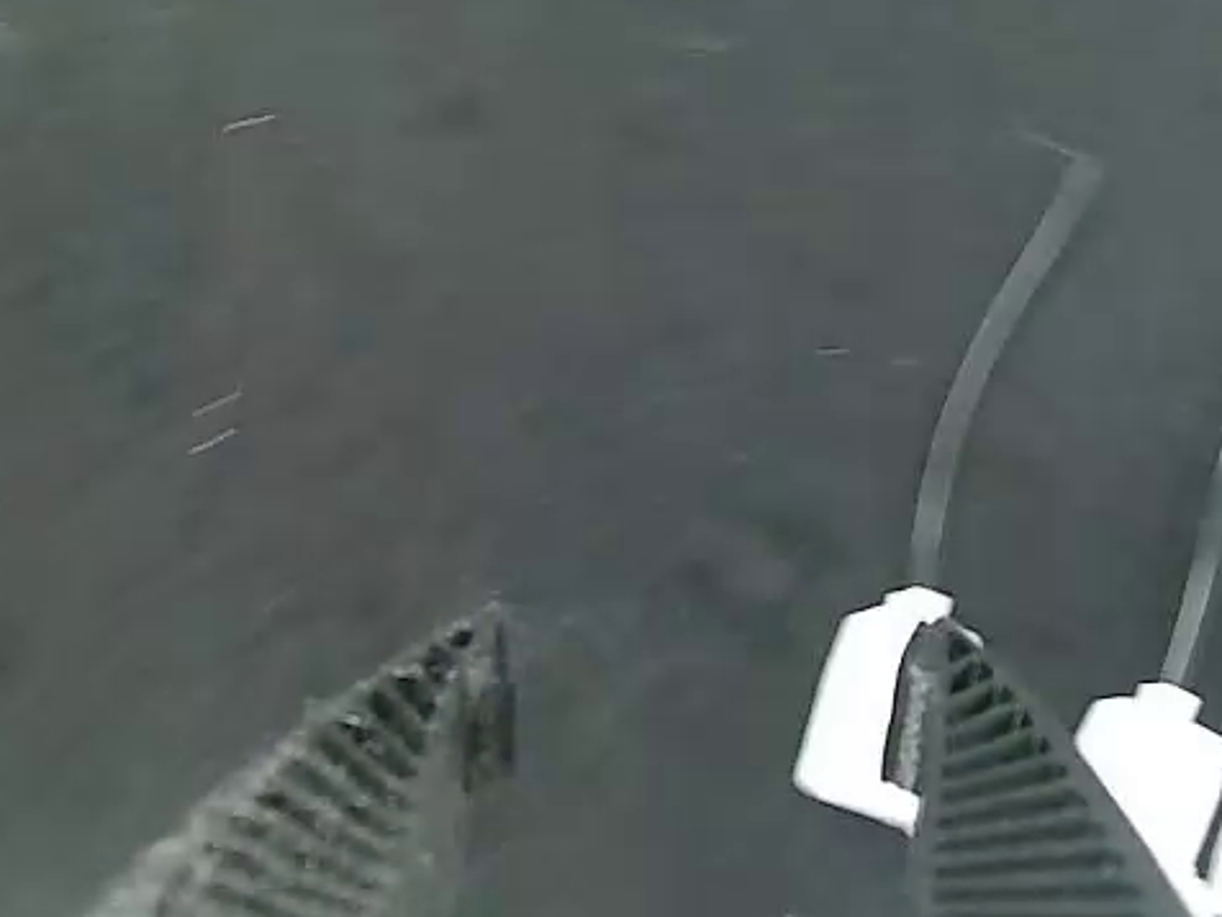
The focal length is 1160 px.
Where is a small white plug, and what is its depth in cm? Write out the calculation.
Location: (863, 710)
Edges: (852, 813), (890, 590)
Apparent size = √((890 − 852)² + (813 − 590)²) = 226 px
Physical size ≈ 5.8 cm
Distance = focal length × physical size / apparent size = 1160 × 5.8 / 226 = 29.8 cm
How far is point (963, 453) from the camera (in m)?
0.31
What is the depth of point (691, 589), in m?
0.30
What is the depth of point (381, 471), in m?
0.30
